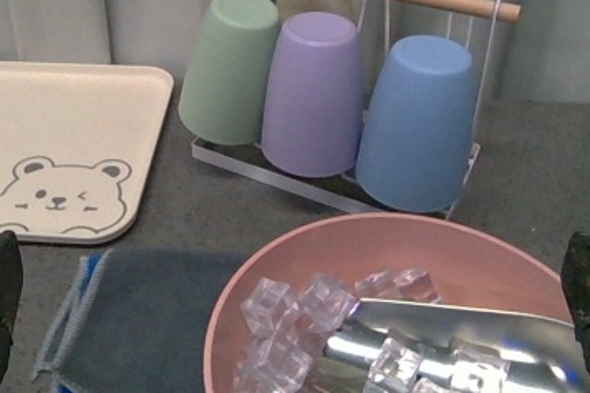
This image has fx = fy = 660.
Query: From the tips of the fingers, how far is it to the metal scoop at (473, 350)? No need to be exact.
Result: 26 cm
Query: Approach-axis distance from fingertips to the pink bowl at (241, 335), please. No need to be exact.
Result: 16 cm
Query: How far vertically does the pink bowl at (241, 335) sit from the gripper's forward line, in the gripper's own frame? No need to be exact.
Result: 20 cm down
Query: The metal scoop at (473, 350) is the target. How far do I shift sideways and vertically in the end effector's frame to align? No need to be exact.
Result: 11 cm right; 19 cm down
